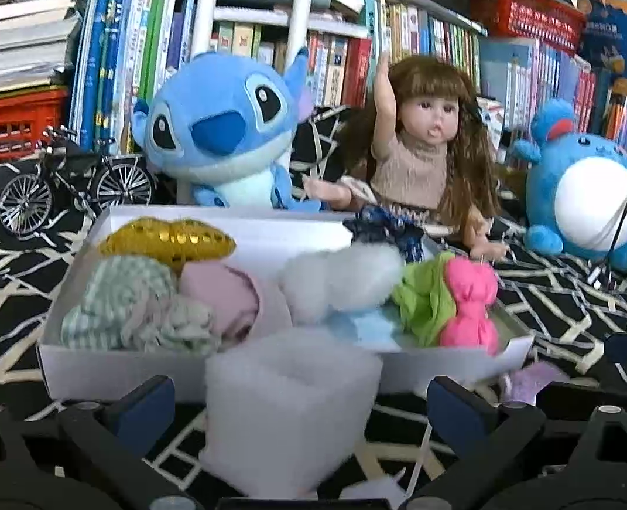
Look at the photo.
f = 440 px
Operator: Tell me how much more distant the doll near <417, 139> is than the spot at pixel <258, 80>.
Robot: Roughly 110 mm
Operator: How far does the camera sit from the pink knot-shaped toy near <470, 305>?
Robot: Roughly 250 mm
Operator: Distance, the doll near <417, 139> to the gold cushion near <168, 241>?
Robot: Roughly 326 mm
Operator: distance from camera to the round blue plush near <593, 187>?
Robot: Roughly 494 mm
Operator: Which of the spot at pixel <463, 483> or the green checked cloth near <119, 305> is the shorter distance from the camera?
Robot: The spot at pixel <463, 483>
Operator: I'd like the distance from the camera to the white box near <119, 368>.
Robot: Roughly 193 mm
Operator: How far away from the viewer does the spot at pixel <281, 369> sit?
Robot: Roughly 164 mm
